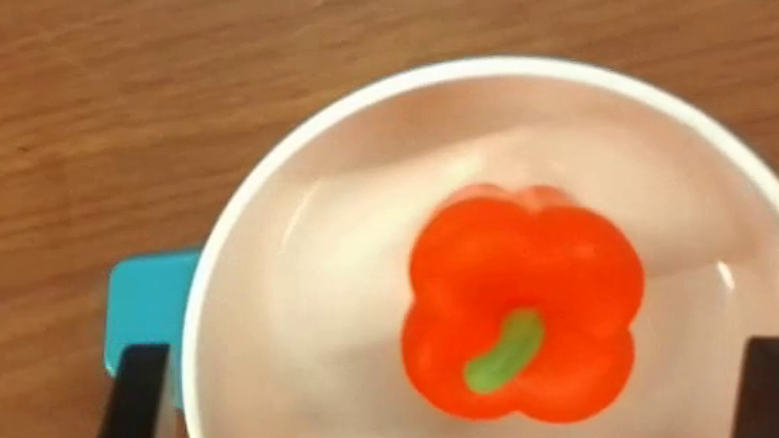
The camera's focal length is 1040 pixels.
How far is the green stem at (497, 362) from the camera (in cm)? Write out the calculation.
Real size ≈ 2.0 cm
Opposite edges: (472, 392), (539, 316)
Apparent size = √((539 - 472)² + (392 - 316)²) = 101 px
Depth = focal length · real size / apparent size = 1040 · 2.0 / 101 = 20.6 cm
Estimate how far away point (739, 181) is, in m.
0.192
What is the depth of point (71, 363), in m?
0.295
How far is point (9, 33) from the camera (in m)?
0.278
